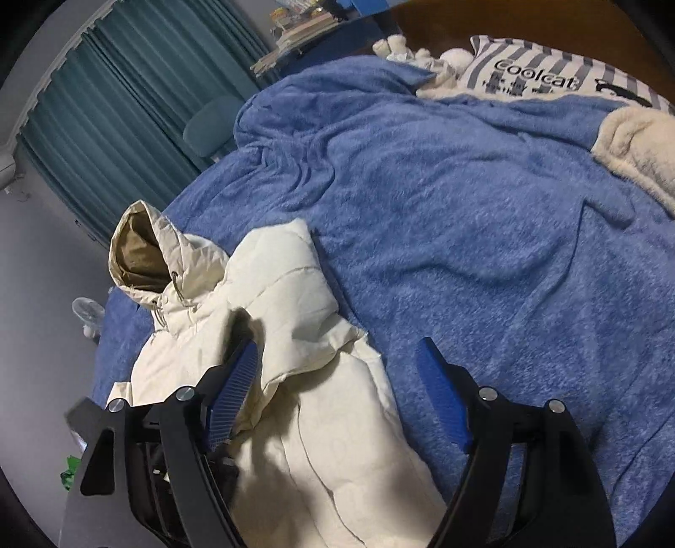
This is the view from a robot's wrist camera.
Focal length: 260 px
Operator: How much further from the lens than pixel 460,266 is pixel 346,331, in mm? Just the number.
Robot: 42
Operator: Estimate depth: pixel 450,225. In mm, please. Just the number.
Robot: 235
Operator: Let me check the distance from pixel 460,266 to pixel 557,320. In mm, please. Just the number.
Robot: 100
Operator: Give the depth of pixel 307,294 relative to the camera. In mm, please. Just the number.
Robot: 284
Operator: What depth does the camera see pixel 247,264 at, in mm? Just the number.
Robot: 382
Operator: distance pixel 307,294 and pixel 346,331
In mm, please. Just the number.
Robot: 62
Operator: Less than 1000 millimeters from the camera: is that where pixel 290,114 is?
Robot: Yes
